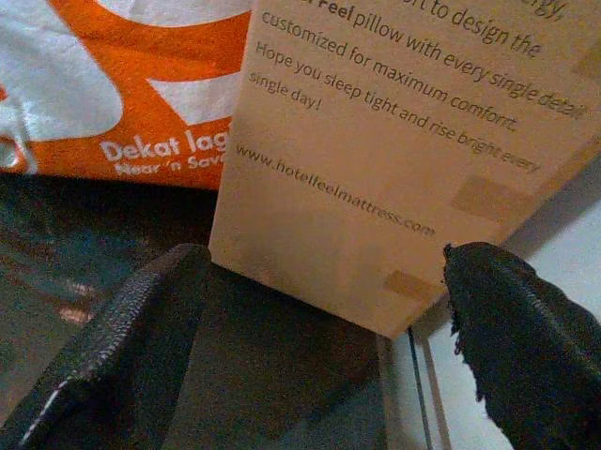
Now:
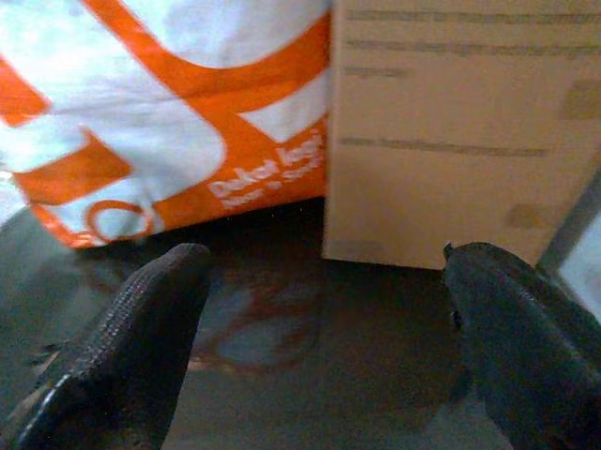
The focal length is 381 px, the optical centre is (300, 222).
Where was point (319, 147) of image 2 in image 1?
hidden
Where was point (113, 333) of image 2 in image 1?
on the gripper
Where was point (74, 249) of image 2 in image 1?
out of view
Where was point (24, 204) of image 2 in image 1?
out of view
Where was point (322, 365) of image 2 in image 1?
hidden
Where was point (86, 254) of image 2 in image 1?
out of view
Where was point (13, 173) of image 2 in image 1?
out of view
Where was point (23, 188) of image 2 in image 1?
out of view
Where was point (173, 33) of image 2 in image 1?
out of view
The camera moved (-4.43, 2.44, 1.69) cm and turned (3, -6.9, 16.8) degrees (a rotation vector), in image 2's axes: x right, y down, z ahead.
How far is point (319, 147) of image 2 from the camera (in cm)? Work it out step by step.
Match in image 1: hidden, so can't triangulate
Depth by eye: about 30.2 cm
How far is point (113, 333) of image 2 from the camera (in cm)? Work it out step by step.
Match in image 1: it moves with the camera, so can't triangulate
Depth by eye: about 6.1 cm
